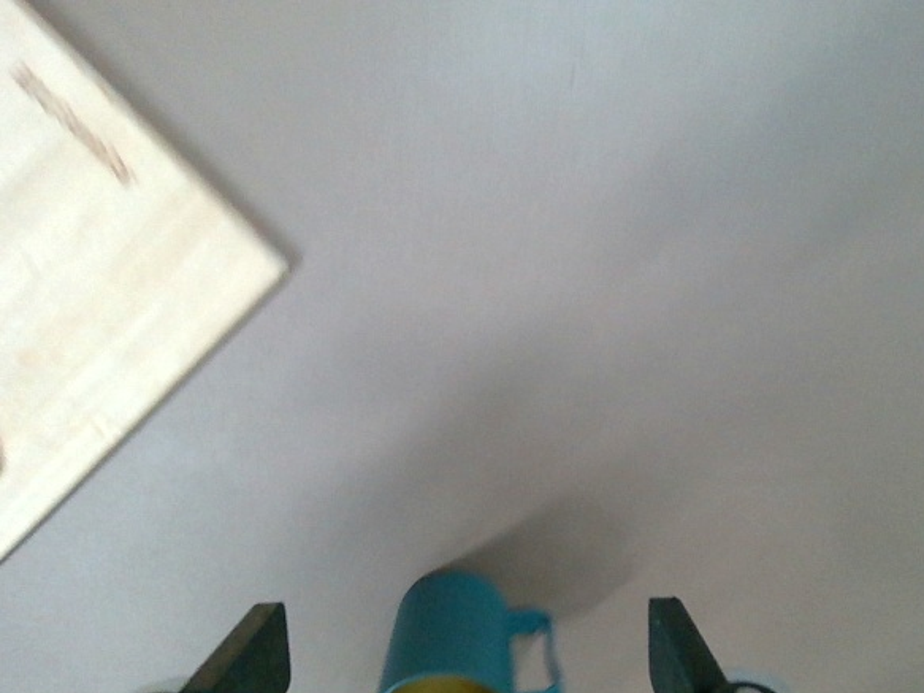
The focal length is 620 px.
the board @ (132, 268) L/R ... left
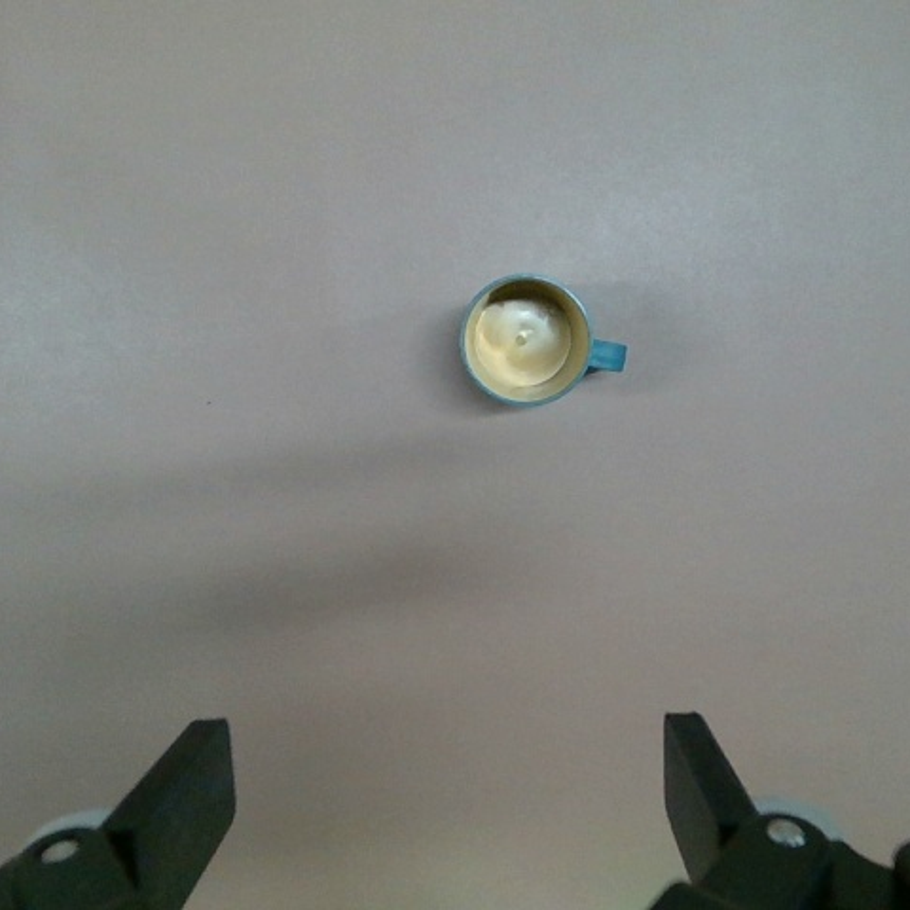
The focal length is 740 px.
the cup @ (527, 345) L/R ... right
